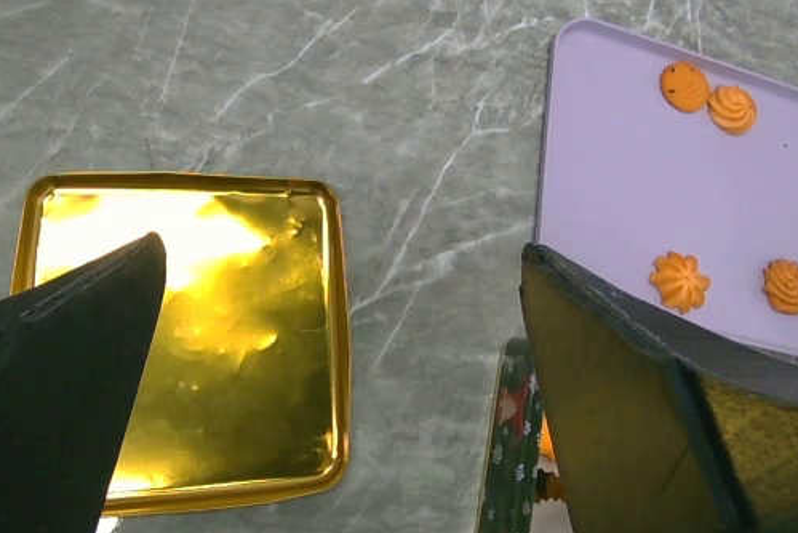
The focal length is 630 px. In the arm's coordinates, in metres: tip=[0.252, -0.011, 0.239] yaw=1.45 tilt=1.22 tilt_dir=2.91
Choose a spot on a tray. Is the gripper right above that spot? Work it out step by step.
Tray: pixel (608, 160)
Going straight down, the gripper lands at: (244, 333)
Error right in the picture ≈ 0.253 m
Error up in the picture ≈ 0.130 m
Picture right, in the arm's axes = (cos(yaw), sin(yaw)) = (cos(1.45), sin(1.45)) = (0.121, 0.993)
Picture up, in the arm's axes = (-sin(yaw), cos(yaw)) = (-0.993, 0.121)
Move = error right * picture right + error up * picture up = 0.253 * (0.121, 0.993) + 0.130 * (-0.993, 0.121) = (-0.098, 0.267) m
Target = tip + move = (0.252, -0.011) + (-0.098, 0.267) = (0.154, 0.256) m
Length of the move = sqrt((-0.098)^2 + 0.267^2) = 0.284 m
Lined up (within 0.02 m)? 0.284 >= 0.02, so no
